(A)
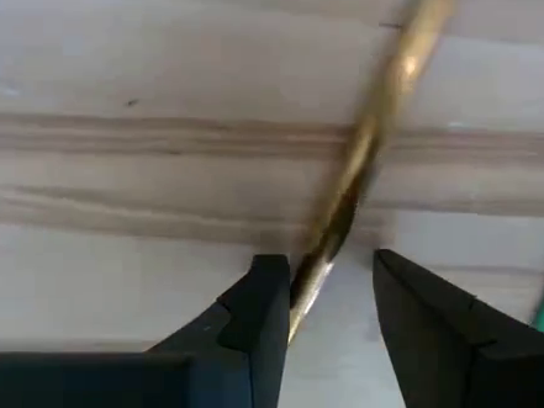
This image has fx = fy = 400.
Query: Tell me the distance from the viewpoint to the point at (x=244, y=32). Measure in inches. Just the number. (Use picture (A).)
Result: 3.2
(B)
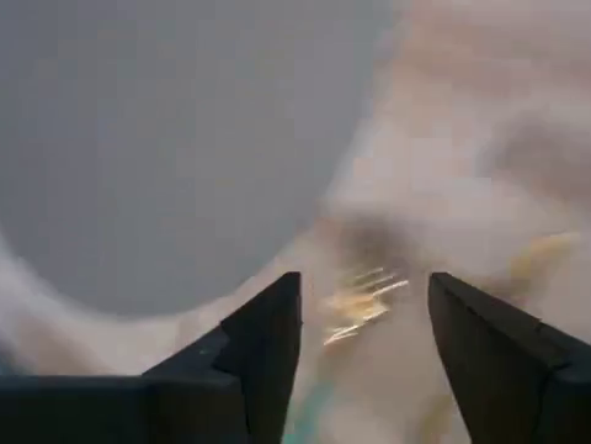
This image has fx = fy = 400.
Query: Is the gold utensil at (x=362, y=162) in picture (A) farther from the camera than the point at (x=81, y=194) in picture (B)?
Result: No
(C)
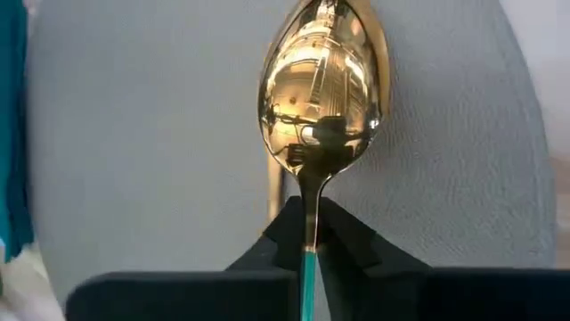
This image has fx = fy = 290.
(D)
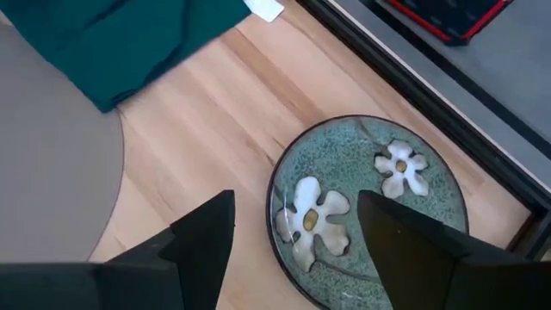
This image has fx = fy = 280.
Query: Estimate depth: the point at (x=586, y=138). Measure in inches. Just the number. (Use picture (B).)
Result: 5.9
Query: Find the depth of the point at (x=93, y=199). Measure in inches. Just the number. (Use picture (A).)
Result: 3.6
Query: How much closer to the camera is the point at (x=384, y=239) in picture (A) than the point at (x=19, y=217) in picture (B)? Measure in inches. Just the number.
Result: 9.4
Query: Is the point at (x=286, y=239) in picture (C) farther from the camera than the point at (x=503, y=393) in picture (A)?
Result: Yes
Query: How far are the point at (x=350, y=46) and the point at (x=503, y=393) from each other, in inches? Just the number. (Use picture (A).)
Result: 2.7
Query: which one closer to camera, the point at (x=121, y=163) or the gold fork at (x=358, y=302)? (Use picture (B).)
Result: gold fork at (x=358, y=302)
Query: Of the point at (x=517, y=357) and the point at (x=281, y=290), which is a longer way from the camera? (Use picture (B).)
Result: point at (x=281, y=290)
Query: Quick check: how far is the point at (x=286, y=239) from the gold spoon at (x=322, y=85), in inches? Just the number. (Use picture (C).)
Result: 1.9
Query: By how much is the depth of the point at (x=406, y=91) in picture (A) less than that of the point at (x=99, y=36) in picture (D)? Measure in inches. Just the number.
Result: 10.2
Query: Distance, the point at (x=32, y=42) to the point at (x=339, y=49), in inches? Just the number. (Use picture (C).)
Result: 11.2
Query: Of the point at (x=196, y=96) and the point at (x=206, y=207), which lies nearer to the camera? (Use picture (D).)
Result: point at (x=206, y=207)
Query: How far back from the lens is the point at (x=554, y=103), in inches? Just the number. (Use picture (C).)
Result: 3.3
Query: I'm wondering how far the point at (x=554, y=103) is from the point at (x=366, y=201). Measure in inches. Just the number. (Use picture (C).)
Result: 2.5
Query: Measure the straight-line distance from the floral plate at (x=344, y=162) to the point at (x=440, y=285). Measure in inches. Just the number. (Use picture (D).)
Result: 10.0
